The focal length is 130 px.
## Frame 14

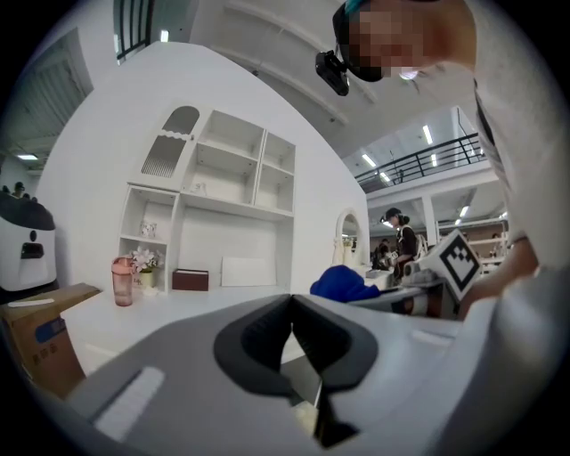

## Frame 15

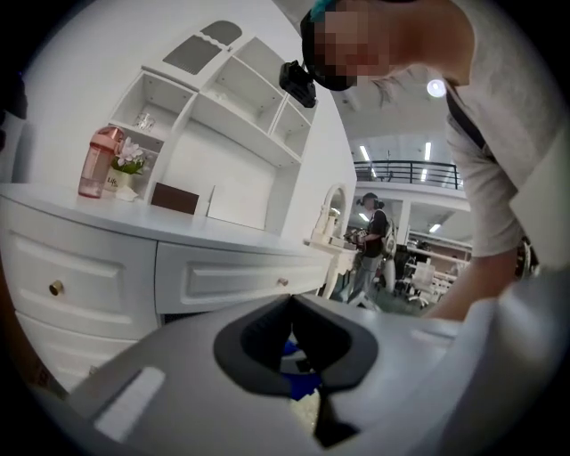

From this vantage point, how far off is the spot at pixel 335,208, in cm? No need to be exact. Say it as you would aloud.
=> one hundred eighty-nine centimetres
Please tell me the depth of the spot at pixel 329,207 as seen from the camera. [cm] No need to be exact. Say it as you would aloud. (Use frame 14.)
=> one hundred forty-nine centimetres
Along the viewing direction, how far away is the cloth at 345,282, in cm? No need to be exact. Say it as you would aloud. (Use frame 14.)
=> sixteen centimetres
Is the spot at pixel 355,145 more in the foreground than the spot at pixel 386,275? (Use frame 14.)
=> no
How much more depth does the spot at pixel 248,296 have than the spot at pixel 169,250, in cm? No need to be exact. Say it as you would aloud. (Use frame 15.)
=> thirteen centimetres
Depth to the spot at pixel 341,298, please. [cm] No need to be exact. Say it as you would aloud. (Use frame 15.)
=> one hundred eighty-five centimetres
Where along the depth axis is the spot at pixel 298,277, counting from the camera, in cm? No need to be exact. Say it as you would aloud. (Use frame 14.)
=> one hundred fourteen centimetres
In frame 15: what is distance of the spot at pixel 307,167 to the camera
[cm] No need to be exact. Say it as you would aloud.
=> one hundred twenty-one centimetres
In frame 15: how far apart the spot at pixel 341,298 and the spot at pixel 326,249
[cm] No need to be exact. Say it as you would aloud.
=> one hundred nineteen centimetres
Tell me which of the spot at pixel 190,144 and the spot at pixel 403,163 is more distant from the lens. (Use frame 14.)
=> the spot at pixel 403,163
